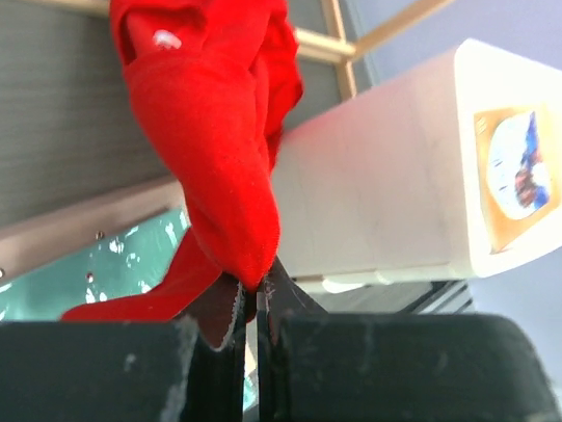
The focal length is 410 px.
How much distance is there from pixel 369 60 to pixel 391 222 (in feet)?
1.602

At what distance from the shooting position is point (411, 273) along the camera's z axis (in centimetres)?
37.9

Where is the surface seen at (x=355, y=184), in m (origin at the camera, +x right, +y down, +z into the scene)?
(0.075, -0.027, 0.413)

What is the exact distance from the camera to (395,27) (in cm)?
58.9

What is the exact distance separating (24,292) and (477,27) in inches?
29.29

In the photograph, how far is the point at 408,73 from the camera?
0.363m

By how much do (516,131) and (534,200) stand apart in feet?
0.256

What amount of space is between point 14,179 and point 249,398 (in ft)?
1.179

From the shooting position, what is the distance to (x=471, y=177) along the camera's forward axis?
0.334 metres

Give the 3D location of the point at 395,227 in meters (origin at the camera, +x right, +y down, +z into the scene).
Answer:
(0.106, 0.015, 0.383)

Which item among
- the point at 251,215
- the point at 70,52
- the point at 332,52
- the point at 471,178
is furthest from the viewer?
the point at 332,52

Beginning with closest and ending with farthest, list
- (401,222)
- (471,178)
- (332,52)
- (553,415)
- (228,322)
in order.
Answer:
1. (553,415)
2. (228,322)
3. (471,178)
4. (401,222)
5. (332,52)

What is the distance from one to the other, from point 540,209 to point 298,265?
274mm

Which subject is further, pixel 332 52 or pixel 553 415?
pixel 332 52

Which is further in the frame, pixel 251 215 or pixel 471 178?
pixel 471 178

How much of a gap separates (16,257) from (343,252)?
306 millimetres

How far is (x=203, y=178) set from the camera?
4.79 inches

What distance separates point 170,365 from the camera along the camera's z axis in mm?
32

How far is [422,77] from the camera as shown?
0.350m

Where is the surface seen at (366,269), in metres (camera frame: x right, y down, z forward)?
(0.085, 0.059, 0.414)

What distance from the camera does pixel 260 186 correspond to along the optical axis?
0.390 ft

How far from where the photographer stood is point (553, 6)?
23.63 inches

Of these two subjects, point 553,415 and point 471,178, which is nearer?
point 553,415
